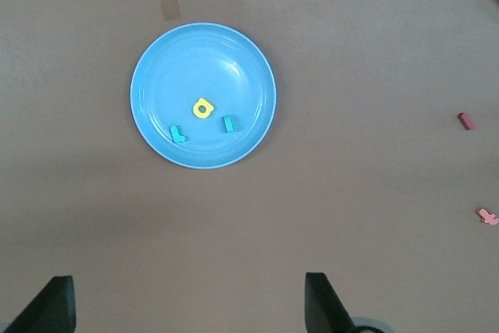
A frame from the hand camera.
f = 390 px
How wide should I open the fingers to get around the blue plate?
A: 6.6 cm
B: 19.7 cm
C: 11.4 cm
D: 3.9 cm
B: 19.7 cm
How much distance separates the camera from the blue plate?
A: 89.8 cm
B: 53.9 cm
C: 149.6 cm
B: 53.9 cm
